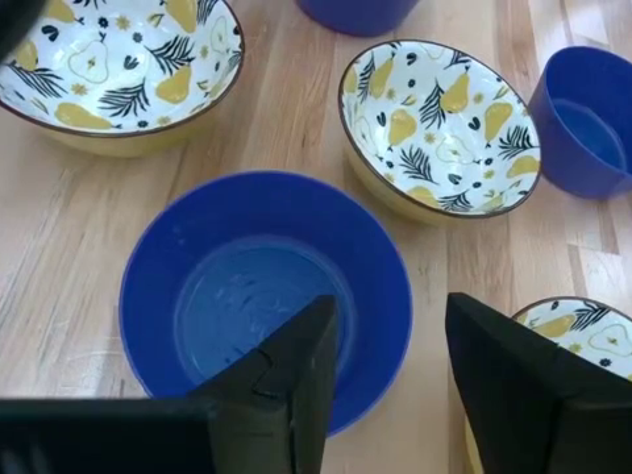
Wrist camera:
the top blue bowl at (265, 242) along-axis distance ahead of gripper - 11.7 centimetres.
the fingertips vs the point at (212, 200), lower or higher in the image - Lower.
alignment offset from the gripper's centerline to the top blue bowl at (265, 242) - 6.0 centimetres left, 2.4 centimetres down.
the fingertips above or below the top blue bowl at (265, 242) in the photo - Below.
